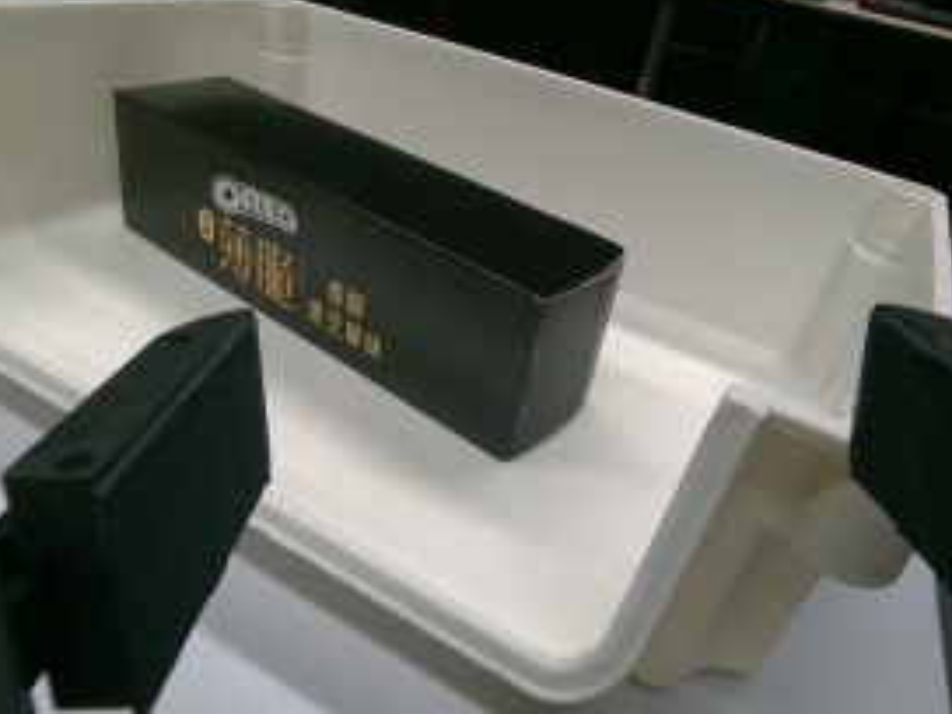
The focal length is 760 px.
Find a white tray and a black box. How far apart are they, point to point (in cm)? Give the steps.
White tray: at (617, 558), depth ≈ 19.7 cm
Black box: at (442, 285), depth ≈ 20.6 cm
Offset in the image plane ≈ 8.4 cm
Depth offset = 20.6 - 19.7 = 0.9 cm
Straight-line distance = √(offset in the image plane² + depth offset²) = √(8.4² + 0.9²) = 8.4 cm
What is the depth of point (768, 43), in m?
2.032
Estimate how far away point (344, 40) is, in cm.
35.3
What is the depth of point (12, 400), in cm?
20.6
